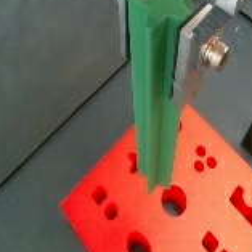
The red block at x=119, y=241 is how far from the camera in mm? 331 millimeters
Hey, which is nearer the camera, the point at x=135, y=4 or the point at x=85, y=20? the point at x=135, y=4
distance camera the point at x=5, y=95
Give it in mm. 406 millimeters
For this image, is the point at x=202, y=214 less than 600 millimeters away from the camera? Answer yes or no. yes
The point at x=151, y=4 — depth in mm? 125 millimeters
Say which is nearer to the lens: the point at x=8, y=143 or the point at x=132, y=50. the point at x=132, y=50
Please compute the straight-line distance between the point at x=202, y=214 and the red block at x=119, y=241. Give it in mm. 116 millimeters
